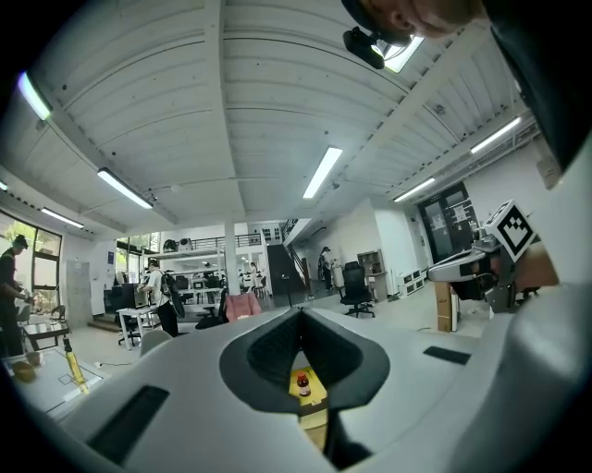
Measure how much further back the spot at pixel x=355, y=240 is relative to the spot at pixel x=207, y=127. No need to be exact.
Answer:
roughly 305 centimetres
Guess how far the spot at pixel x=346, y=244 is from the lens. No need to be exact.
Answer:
roughly 465 centimetres
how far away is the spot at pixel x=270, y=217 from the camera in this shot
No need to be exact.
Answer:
roughly 369 centimetres
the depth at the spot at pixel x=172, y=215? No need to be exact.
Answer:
roughly 283 centimetres
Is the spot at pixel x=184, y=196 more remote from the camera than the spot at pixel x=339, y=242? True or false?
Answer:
false
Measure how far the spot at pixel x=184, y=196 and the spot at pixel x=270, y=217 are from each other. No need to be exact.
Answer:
roughly 210 centimetres
